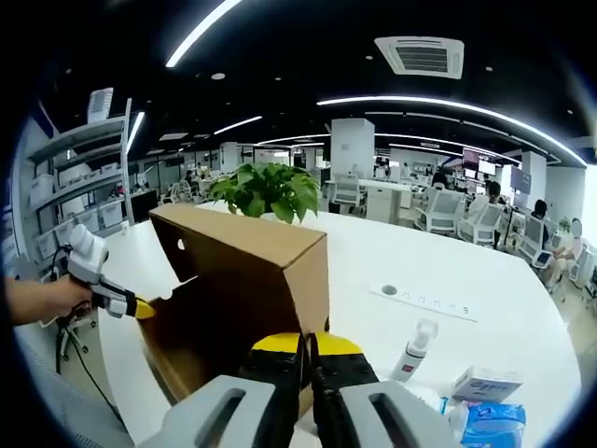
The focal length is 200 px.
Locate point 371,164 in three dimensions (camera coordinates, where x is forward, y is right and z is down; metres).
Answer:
(5.081, 1.798, -2.124)

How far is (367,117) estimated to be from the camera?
468.4 cm

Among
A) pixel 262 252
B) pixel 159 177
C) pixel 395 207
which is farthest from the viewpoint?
pixel 159 177

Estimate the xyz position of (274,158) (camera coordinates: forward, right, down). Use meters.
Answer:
(5.524, -1.003, -2.464)

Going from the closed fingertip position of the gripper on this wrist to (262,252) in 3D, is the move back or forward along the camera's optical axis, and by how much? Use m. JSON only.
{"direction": "back", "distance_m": 0.032}

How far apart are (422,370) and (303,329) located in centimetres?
27.5

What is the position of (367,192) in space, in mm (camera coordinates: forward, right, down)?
(3056, 963, -770)

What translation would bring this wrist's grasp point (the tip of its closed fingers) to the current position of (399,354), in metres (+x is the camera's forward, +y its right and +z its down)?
(0.141, 0.144, 0.139)

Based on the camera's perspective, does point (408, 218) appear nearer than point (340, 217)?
No

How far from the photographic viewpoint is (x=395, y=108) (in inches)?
153.70

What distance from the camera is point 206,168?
5.35 meters

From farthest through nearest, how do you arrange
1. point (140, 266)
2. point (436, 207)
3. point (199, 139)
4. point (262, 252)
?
point (199, 139)
point (436, 207)
point (140, 266)
point (262, 252)

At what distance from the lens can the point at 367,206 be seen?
3080mm

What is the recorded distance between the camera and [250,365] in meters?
0.07

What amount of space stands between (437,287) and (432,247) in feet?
1.00

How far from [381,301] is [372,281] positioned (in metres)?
0.08

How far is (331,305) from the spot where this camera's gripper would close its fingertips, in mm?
294

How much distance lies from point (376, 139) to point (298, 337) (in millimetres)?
6601

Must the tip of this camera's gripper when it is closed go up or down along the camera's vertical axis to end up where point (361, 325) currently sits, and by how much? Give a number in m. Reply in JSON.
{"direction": "down", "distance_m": 0.109}

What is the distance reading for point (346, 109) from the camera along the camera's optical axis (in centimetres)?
434.2

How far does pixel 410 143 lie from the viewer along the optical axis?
4986mm

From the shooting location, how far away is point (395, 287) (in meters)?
0.45

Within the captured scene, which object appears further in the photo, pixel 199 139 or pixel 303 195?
pixel 199 139

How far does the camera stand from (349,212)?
3595mm

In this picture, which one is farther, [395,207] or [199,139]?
[199,139]

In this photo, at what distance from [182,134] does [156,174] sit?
1.54 metres

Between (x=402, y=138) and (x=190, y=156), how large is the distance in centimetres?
685.1
